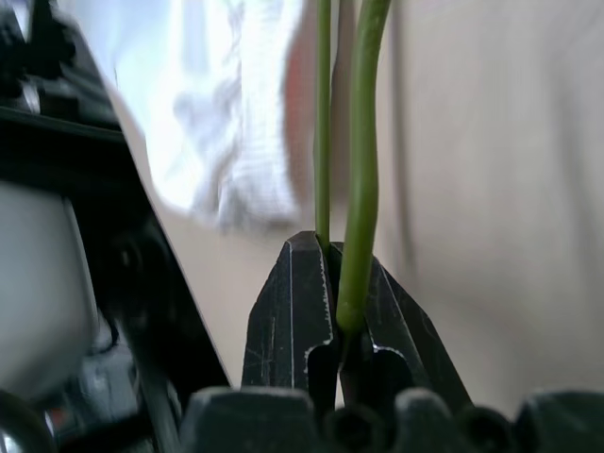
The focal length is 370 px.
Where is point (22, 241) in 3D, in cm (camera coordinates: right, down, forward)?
(-19.7, 1.3, 26.5)

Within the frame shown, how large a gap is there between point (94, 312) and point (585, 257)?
0.307 metres

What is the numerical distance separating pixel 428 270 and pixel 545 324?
0.029m

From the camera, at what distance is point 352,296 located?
62 mm

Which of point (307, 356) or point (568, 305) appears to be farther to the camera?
point (568, 305)

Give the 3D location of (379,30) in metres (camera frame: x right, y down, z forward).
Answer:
(0.013, -0.031, 0.061)

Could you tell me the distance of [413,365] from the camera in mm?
57

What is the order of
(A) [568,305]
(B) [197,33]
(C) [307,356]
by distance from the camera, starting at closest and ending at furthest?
1. (C) [307,356]
2. (A) [568,305]
3. (B) [197,33]

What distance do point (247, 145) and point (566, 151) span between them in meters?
0.093

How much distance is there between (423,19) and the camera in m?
0.096

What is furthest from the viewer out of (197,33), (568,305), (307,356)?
(197,33)

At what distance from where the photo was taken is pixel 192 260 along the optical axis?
19.7 cm

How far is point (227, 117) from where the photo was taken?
0.142 metres

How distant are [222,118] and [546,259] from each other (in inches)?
4.51

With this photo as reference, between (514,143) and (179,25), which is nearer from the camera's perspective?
(514,143)

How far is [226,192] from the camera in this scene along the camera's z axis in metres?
0.147

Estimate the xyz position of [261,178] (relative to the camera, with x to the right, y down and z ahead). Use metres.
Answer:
(-0.013, -0.015, 0.131)

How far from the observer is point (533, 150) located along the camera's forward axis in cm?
8.3

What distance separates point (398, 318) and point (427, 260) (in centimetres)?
4.2

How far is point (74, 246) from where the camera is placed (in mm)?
292

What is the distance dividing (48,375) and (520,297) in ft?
1.041

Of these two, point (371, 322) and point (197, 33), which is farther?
point (197, 33)

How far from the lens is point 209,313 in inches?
7.39
